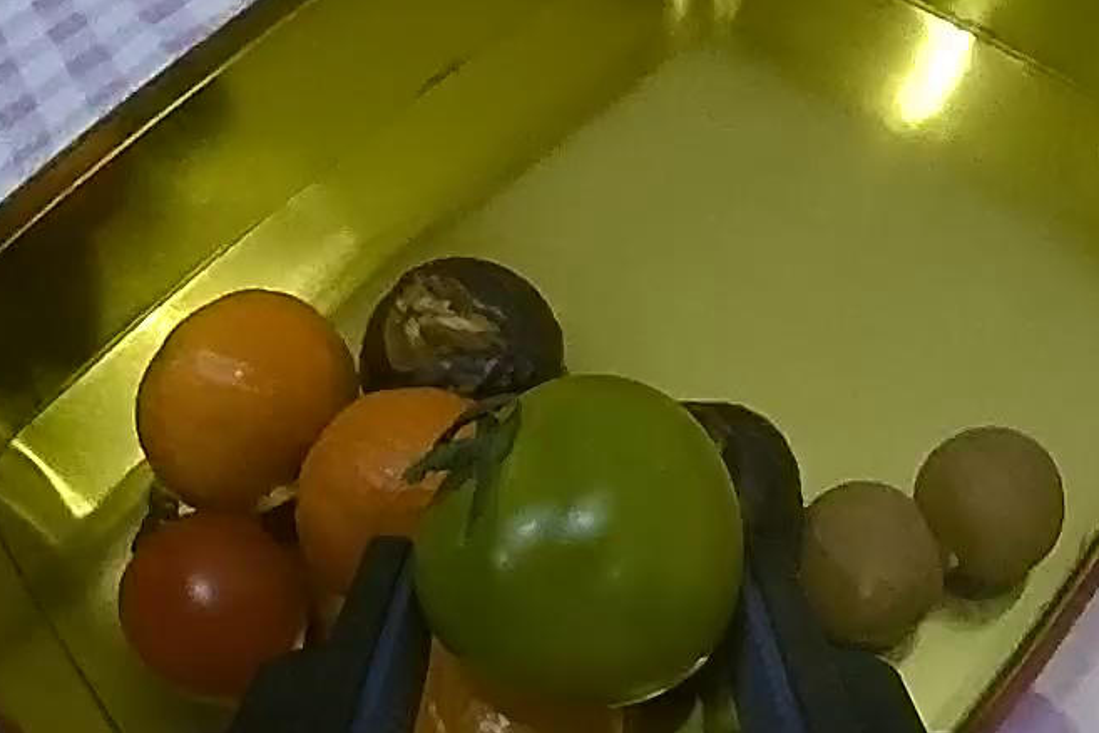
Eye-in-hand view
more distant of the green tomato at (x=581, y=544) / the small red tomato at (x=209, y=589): small red tomato
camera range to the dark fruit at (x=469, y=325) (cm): 17
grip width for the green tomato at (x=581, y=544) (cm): 3
